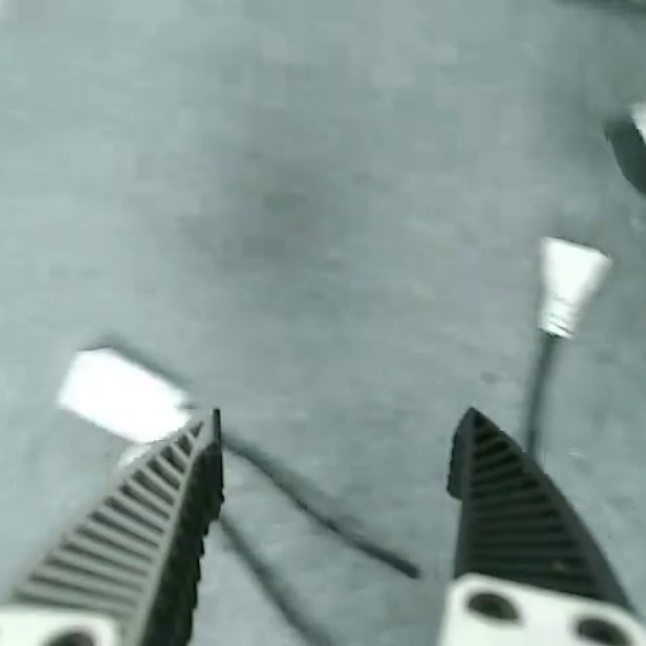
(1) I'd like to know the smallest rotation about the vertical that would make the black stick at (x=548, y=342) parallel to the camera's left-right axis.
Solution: 77 degrees
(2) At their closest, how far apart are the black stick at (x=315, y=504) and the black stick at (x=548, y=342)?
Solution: 0.072m
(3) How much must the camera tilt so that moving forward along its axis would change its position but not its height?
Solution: 79 degrees
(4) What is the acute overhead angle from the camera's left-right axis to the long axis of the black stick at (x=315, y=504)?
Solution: 34 degrees
